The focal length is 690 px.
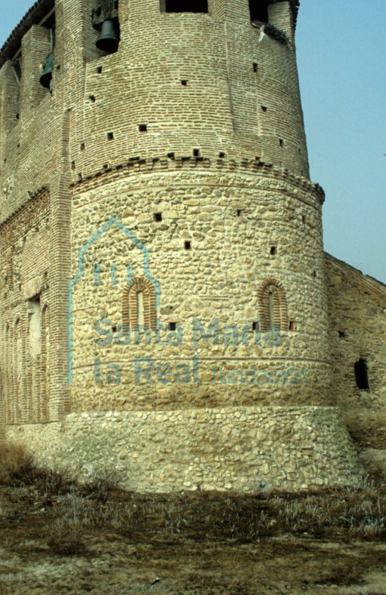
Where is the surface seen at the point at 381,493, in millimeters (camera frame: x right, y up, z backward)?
(3617, -3778, -13322)

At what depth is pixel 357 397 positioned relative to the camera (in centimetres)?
1743

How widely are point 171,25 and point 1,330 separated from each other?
30.6 ft

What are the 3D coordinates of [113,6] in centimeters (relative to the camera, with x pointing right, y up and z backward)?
(-190, 698, -1657)

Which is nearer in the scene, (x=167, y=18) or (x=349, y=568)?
(x=349, y=568)

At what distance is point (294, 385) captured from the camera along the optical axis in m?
14.1

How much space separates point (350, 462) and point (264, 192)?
19.5ft

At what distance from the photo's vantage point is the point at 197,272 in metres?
14.0

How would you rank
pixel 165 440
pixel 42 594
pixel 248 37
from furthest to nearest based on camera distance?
1. pixel 248 37
2. pixel 165 440
3. pixel 42 594

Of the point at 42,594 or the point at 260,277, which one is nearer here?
the point at 42,594

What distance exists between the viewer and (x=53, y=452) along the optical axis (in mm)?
14894

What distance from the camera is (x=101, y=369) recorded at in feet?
46.8

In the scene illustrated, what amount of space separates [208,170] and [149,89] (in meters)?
2.33

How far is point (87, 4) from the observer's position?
55.1ft

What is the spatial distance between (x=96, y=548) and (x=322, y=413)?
6688 mm

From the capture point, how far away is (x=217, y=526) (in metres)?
10.3

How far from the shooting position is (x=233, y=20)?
15630mm

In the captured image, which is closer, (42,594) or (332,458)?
(42,594)

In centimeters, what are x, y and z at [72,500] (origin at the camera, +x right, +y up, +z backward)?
(-208, -350, -1188)

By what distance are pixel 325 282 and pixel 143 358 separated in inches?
193

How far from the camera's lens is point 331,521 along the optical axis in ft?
34.7

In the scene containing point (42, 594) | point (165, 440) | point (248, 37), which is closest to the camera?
point (42, 594)

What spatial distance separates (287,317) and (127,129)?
5299 millimetres
